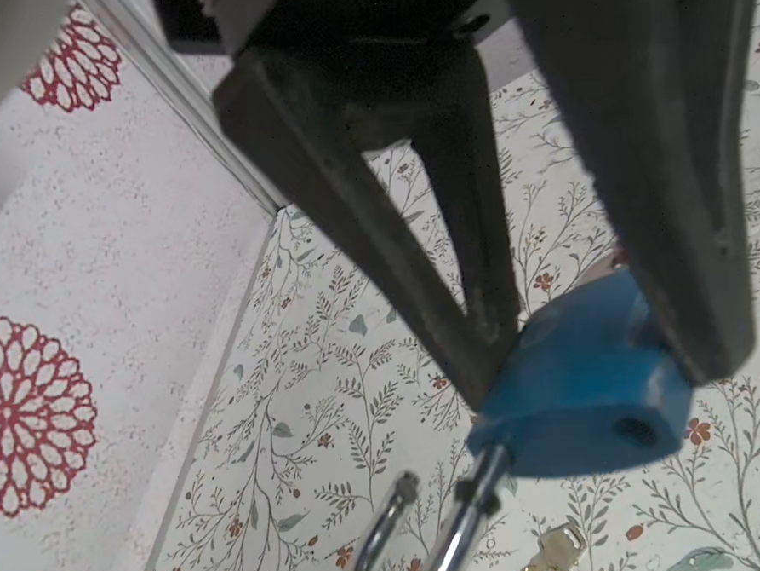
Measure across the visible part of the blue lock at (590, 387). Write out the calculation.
Physical size ≈ 3.8 cm
Endpoints: (470, 451), (665, 348)
Size in pixels = sqrt((665 - 470)^2 + (451 - 348)^2) = 221 px
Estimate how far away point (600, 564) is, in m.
0.303
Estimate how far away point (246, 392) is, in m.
0.617
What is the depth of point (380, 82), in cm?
11.2
